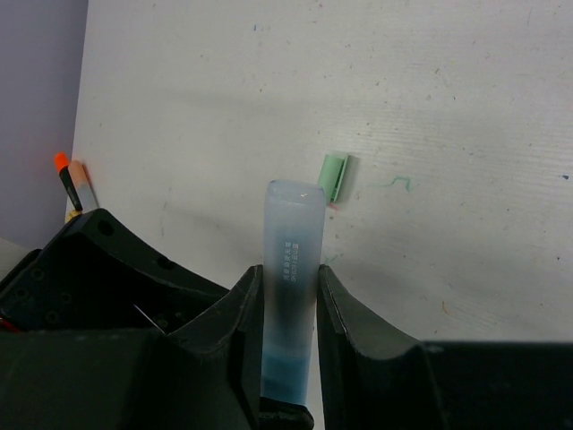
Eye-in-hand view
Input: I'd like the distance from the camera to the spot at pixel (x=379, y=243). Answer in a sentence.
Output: The spot at pixel (x=379, y=243) has a depth from the camera of 27.1 centimeters.
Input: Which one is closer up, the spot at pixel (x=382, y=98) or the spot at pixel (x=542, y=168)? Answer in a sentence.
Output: The nearer to the camera, of the spot at pixel (x=382, y=98) and the spot at pixel (x=542, y=168), is the spot at pixel (x=542, y=168).
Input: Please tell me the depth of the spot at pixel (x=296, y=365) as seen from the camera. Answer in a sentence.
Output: Measured from the camera, the spot at pixel (x=296, y=365) is 15.2 centimeters away.
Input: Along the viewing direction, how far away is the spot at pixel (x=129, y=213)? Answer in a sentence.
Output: The estimated depth of the spot at pixel (x=129, y=213) from the camera is 47.0 centimeters.
